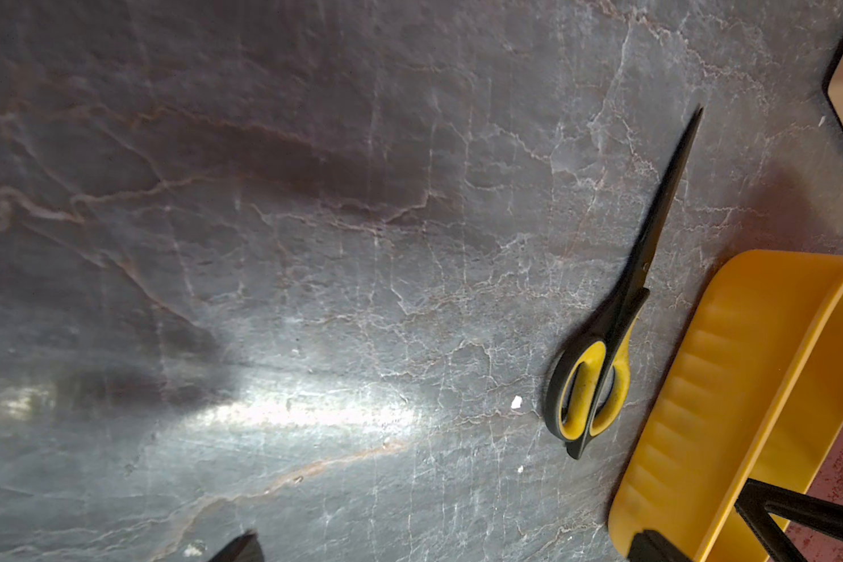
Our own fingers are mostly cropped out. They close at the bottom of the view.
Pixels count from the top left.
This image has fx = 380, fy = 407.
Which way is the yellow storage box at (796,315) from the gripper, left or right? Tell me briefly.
Right, that's it.

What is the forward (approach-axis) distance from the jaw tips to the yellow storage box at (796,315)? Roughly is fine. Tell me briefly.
Approximately 5 in.

